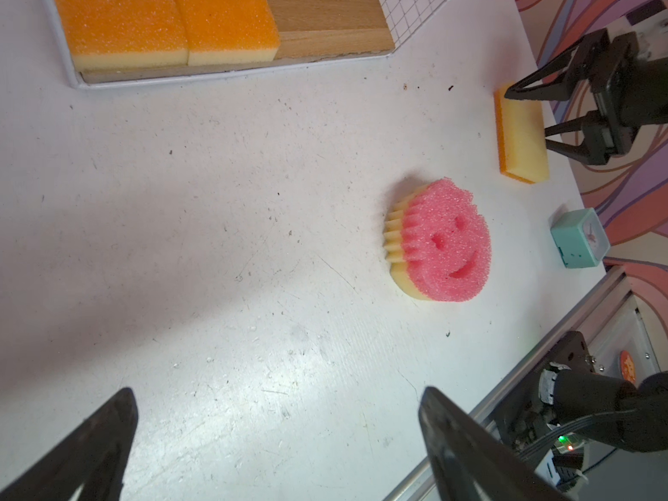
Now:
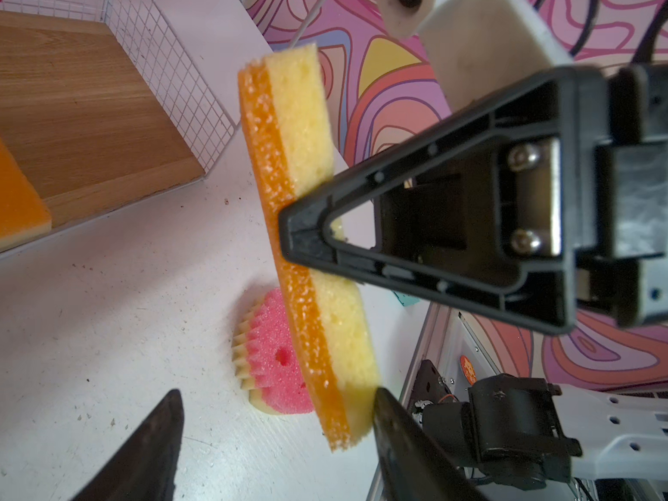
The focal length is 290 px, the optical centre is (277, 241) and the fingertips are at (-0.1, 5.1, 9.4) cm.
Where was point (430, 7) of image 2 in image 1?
out of view
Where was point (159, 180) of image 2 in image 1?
[354, 43]
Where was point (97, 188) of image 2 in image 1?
[307, 35]
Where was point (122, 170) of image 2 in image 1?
[327, 24]
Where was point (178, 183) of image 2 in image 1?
[369, 51]
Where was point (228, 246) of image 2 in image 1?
[398, 130]
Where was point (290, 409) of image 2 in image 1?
[433, 288]
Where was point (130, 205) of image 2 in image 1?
[326, 61]
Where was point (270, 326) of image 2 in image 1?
[433, 209]
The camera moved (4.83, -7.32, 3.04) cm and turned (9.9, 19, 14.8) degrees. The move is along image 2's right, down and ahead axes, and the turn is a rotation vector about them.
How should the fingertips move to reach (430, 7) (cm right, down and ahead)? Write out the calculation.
Same point in image 1: out of view, so can't triangulate
Depth ≈ 11.1 cm
Right of the camera ≈ 5.9 cm
Down from the camera ≈ -8.4 cm
From the fingertips = (right, down, depth) - fingertips = (5.9, -8.4, 11.1) - (-0.1, 5.1, 9.4) = (6.0, -13.5, 1.7) cm
Is that point where the fingertips would close? no
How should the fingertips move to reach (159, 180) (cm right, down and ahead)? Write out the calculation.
Same point in image 1: (354, 43)
Lens distortion: small, but non-square pixels can throw off triangulation
Depth ≈ 27.7 cm
Right of the camera ≈ -11.3 cm
Down from the camera ≈ -5.5 cm
From the fingertips = (right, down, depth) - fingertips = (-11.3, -5.5, 27.7) - (-0.1, 5.1, 9.4) = (-11.2, -10.6, 18.3) cm
Is that point where the fingertips would close? no
